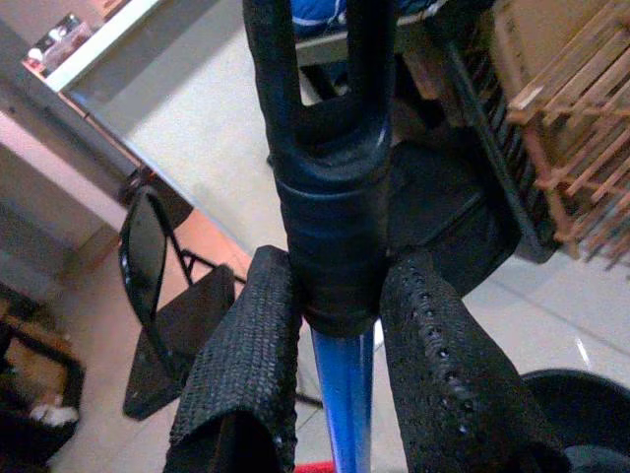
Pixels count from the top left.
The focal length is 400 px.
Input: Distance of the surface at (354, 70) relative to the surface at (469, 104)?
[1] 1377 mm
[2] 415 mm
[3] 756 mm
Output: [3]
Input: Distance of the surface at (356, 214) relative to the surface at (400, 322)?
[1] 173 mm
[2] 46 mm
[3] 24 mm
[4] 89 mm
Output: [3]
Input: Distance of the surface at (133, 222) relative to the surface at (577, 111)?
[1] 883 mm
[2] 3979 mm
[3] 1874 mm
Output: [1]
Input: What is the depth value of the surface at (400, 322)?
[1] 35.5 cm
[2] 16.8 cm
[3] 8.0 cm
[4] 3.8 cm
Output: [3]
